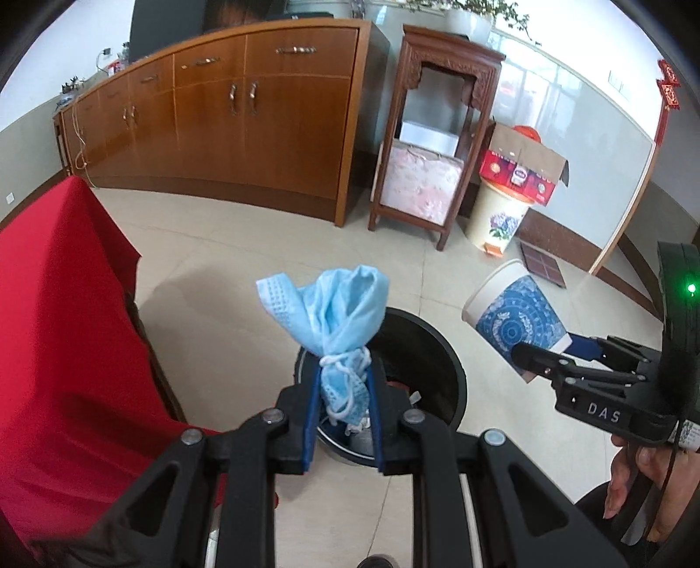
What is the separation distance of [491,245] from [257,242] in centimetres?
95.5

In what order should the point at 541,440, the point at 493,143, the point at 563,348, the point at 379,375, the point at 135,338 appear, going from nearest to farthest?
the point at 379,375 → the point at 563,348 → the point at 135,338 → the point at 541,440 → the point at 493,143

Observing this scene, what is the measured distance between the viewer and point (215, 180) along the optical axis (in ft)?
3.298

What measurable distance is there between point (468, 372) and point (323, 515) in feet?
1.654

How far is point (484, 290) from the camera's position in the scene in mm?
185

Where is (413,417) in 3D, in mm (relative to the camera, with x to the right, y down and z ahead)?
(23, 38, 77)

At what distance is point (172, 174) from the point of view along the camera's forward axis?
102.2 centimetres

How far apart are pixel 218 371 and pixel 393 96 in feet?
3.017

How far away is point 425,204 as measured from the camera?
906mm

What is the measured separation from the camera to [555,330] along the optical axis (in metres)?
0.152

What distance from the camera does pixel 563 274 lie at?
1.075 metres

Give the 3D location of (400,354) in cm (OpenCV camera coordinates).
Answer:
(11.1, 10.5, 48.8)

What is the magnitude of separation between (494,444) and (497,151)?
1035 millimetres

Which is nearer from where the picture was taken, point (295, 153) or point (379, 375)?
point (379, 375)

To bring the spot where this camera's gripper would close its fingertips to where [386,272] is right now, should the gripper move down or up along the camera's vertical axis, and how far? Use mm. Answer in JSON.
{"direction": "up", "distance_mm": 122}

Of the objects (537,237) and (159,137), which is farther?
(537,237)

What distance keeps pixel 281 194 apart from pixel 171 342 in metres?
0.694

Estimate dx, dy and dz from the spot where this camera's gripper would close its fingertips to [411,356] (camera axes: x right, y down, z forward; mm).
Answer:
(128, 71, 342)

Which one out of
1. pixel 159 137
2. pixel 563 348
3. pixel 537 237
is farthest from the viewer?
pixel 537 237

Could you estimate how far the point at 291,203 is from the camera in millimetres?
1014

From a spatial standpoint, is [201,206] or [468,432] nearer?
[468,432]

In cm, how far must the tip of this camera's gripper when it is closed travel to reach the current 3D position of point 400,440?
6.2

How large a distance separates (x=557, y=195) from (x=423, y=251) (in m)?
0.903

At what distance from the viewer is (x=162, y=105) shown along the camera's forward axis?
0.748m

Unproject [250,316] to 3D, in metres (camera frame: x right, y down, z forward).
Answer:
(-0.246, 0.047, 0.691)

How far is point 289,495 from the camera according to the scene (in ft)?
1.340

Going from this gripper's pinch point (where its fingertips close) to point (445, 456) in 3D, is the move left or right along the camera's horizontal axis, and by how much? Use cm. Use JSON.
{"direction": "right", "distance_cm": 2.8}
